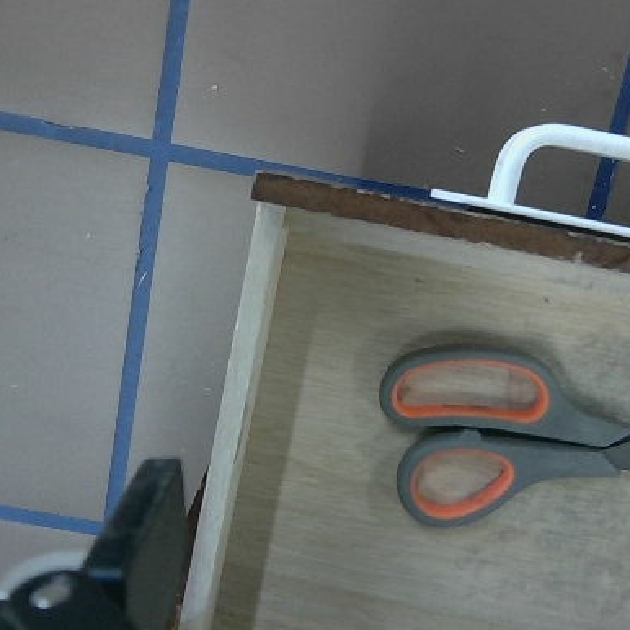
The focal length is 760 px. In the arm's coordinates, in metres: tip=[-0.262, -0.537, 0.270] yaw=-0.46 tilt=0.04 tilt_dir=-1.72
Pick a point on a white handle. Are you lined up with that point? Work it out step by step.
White handle: at (552, 134)
Going straight down, the gripper lands at: (389, 280)
Error right in the picture ≈ 0.057 m
Error up in the picture ≈ 0.059 m
Picture right, in the arm's axes = (cos(yaw), sin(yaw)) = (cos(-0.46), sin(-0.46)) = (0.896, -0.444)
Picture up, in the arm's axes = (-sin(yaw), cos(yaw)) = (0.444, 0.896)
Move = error right × picture right + error up × picture up = 0.057 × (0.896, -0.444) + 0.059 × (0.444, 0.896) = (0.077, 0.028) m
Target = tip + move = (-0.262, -0.537) + (0.077, 0.028) = (-0.185, -0.509) m
Length of the move = √(0.077² + 0.028²) = 0.082 m
Lined up (within 0.02 m)? 0.082 ≥ 0.02, so no
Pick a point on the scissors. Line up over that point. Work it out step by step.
Scissors: at (524, 434)
Going straight down, the gripper lands at: (389, 280)
Error right in the picture ≈ 0.056 m
Error up in the picture ≈ -0.066 m
Picture right, in the arm's axes = (cos(yaw), sin(yaw)) = (cos(-0.46), sin(-0.46)) = (0.896, -0.444)
Picture up, in the arm's axes = (-sin(yaw), cos(yaw)) = (0.444, 0.896)
Move = error right × picture right + error up × picture up = 0.056 × (0.896, -0.444) + (-0.066) × (0.444, 0.896) = (0.021, -0.084) m
Target = tip + move = (-0.262, -0.537) + (0.021, -0.084) = (-0.241, -0.621) m
Length of the move = √(0.021² + (-0.084)²) = 0.087 m
Lined up before moving (within 0.02 m)? 0.087 ≥ 0.02, so no
